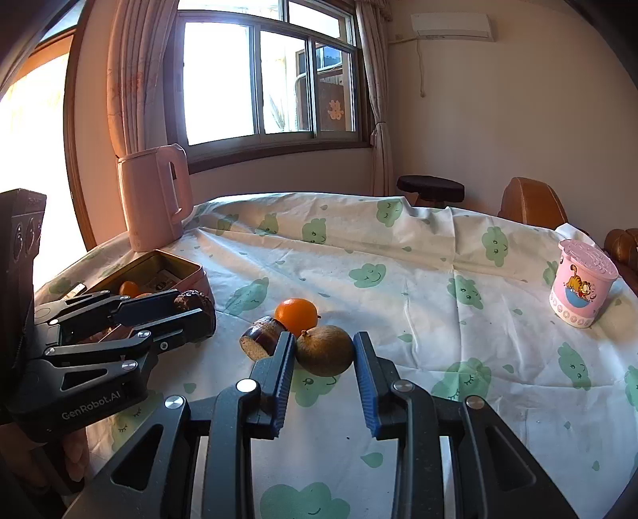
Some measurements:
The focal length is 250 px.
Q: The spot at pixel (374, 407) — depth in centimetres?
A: ~7.1 cm
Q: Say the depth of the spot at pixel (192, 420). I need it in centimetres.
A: ~6.2 cm
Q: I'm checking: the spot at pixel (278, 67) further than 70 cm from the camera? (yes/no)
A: yes
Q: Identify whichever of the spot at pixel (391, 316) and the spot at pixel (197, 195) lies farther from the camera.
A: the spot at pixel (197, 195)
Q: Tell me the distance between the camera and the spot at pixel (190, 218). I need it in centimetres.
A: ~50.2 cm
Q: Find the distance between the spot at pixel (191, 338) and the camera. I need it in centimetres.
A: ~13.1 cm
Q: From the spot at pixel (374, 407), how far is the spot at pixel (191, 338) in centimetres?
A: ~11.4 cm
